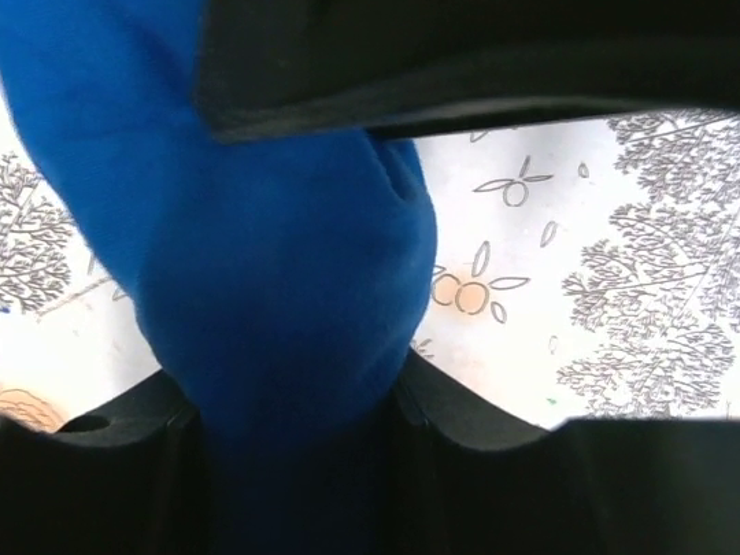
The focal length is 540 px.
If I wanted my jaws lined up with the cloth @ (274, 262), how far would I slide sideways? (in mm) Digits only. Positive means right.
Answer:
-4
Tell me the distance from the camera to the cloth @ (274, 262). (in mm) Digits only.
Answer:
86
